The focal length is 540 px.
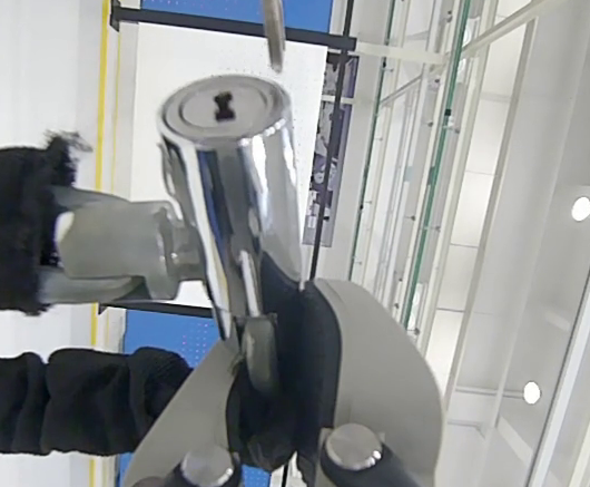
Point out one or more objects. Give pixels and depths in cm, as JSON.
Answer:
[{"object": "shiny cylindrical lock", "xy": [229, 178], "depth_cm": 8.0}]

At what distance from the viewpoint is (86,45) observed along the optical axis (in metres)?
2.30

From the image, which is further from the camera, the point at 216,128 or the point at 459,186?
the point at 459,186

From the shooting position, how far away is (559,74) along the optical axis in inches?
165.46

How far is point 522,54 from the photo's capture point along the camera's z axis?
4454 mm

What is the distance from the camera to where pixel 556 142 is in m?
4.30

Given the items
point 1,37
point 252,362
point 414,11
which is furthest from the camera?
point 414,11

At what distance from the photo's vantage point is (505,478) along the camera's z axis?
4562 millimetres

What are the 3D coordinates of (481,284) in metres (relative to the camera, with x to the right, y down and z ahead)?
(1.702, 0.381, 4.826)

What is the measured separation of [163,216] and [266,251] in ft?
0.07

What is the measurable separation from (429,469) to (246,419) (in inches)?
1.54

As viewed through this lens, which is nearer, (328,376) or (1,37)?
(328,376)

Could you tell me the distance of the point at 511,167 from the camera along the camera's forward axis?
4493 millimetres

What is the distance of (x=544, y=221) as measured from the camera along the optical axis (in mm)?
4435

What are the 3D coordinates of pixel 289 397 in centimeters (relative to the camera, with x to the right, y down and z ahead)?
(-0.1, 3.2, 10.9)

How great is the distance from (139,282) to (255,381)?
0.098ft

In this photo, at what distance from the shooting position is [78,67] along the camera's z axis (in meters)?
2.25

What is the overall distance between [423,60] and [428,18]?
1.101 ft
